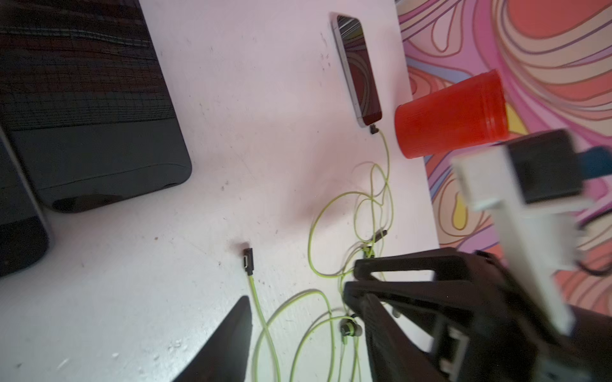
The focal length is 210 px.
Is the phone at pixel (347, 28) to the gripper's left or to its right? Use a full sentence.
With respect to the fingers, the phone at pixel (347, 28) is located on the right.
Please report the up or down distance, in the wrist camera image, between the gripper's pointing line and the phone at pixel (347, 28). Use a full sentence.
To line the gripper up with the phone at pixel (347, 28) in its own frame, it must move 142 mm up.
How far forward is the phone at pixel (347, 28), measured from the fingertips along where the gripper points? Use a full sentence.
Measured along the approach axis, the fingertips are short of the phone at pixel (347, 28) by 311 mm.
